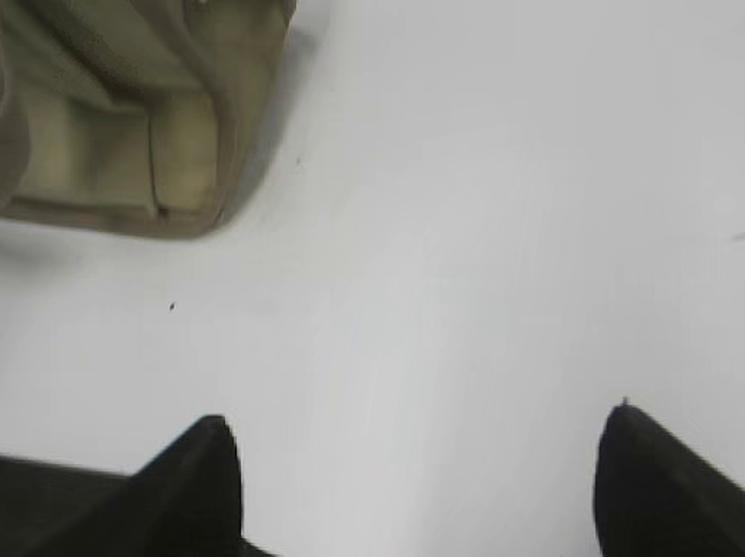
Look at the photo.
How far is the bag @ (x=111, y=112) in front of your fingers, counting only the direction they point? The axial distance from the jaws to the bag @ (x=111, y=112) is 8.3 inches.
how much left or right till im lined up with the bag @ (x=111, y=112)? The sideways correction needed to align the end effector with the bag @ (x=111, y=112) is 4.9 inches left.
